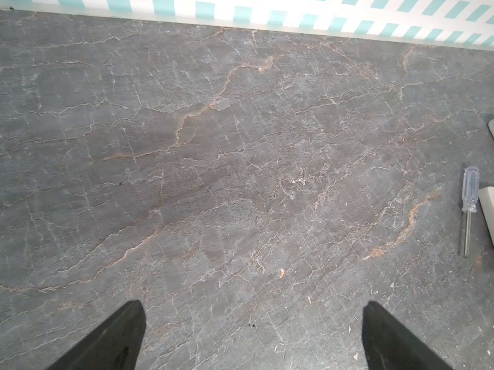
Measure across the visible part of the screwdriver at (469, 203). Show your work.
Actual span ≈ 13.5 cm
Opposite edges: (468, 255), (471, 166)
Apparent span = sqrt((471 - 468)^2 + (255 - 166)^2) = 89 px
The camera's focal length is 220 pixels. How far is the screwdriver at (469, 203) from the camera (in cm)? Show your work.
Depth = focal length * actual span / apparent span = 220 * 13.5 / 89 = 33.4 cm
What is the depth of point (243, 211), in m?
0.253
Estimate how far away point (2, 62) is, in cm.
24.1
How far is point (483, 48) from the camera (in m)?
0.480
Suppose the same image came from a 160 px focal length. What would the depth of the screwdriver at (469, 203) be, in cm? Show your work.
Depth = focal length * actual span / apparent span = 160 * 13.5 / 89 = 24.3 cm
